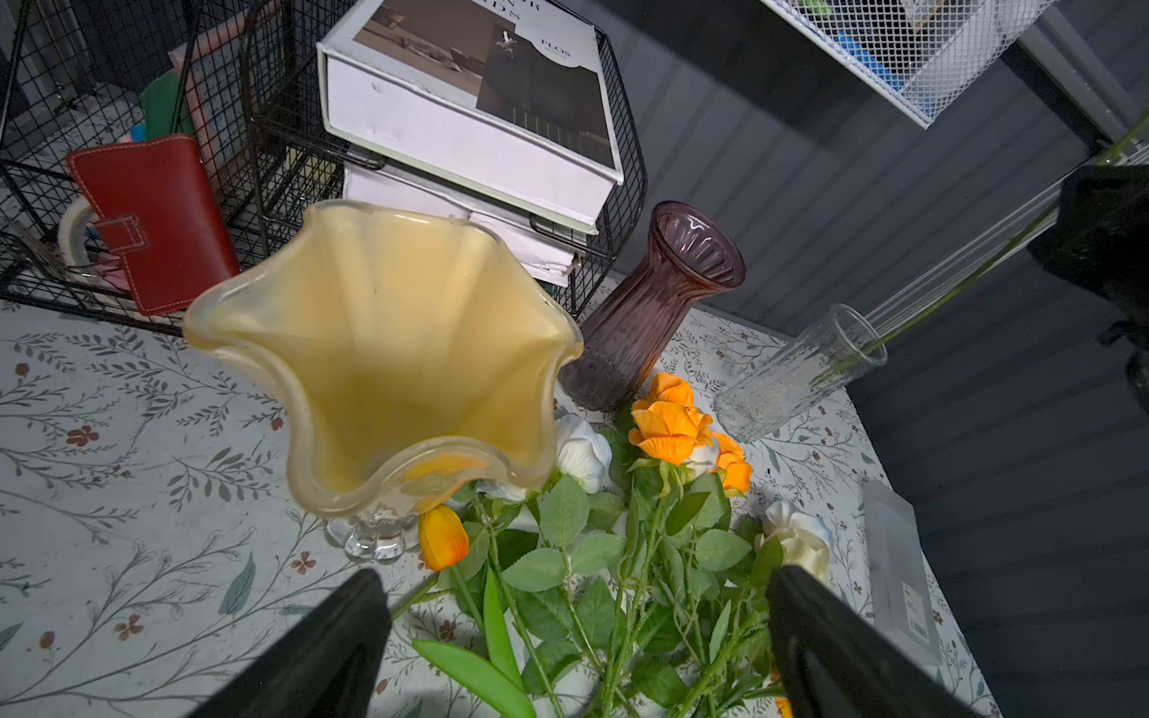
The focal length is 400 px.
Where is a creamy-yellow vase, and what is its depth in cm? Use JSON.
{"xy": [385, 347], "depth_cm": 23.5}
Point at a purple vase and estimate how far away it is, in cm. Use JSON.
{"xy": [660, 304], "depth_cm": 37.1}
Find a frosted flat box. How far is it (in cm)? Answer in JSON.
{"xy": [900, 590], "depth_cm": 49.9}
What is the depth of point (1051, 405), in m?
0.551
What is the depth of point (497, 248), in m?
0.214
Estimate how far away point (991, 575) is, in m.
0.563
